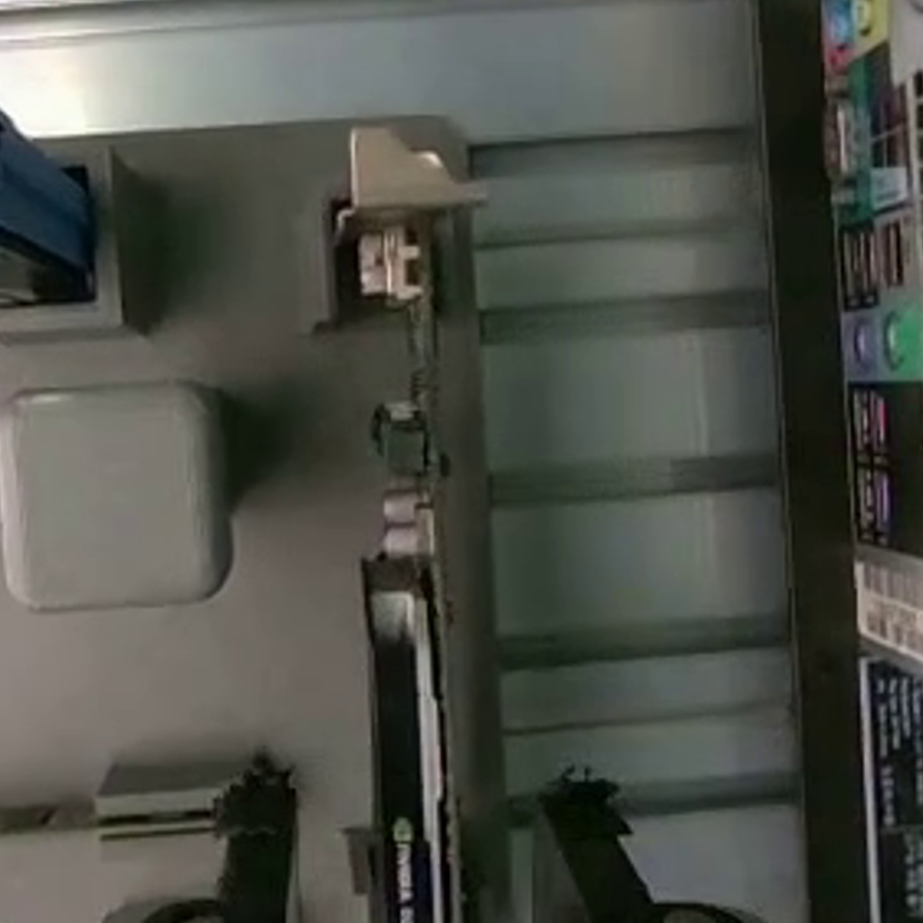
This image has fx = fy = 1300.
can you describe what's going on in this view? the camera is looking down at a grey fixture with a rounded square block on the left and an upright circuit card near the middle. to the right there's a ribbed grey panel, a dark strip and some colorful printed material along the edge. two dark gripper fingers poke in from the bottom.
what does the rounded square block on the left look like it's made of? it looks like smooth grey plastic.
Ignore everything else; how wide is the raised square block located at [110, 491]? 1.2 in
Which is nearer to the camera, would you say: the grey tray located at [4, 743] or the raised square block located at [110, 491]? The raised square block
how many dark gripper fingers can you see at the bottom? two of them
